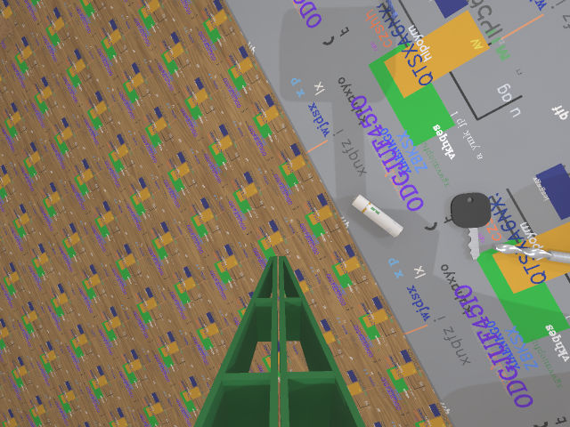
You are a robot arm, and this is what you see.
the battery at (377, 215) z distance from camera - 23.7 cm.
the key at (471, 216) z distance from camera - 22.9 cm.
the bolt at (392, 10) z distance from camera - 23.2 cm.
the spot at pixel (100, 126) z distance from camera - 120.4 cm.
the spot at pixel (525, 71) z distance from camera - 21.8 cm.
